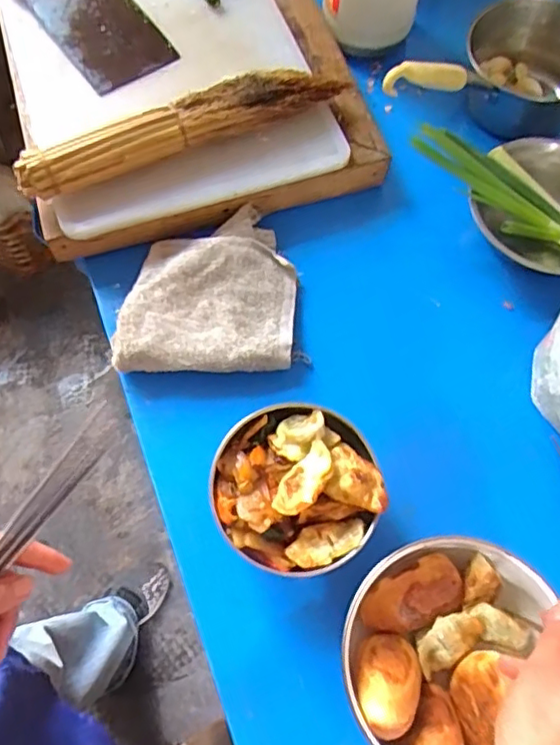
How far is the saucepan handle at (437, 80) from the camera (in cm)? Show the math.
Opposite edges: (381, 89), (490, 82)
Real size across the line of sight ~ 10.9 cm
Apparent size = sqrt((490 - 381)**2 + (89 - 82)**2) = 109 px
Focal length ~ 590 px
Depth = focal length * real size / apparent size = 590 * 10.9 / 109 = 59.0 cm
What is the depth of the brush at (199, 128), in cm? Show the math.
Opposite edges: (18, 188), (334, 79)
Real size across the line of sight ~ 35.1 cm
Apparent size = sqrt((334 - 18)**2 + (188 - 79)**2) = 334 px
Depth = focal length * real size / apparent size = 590 * 35.1 / 334 = 62.0 cm
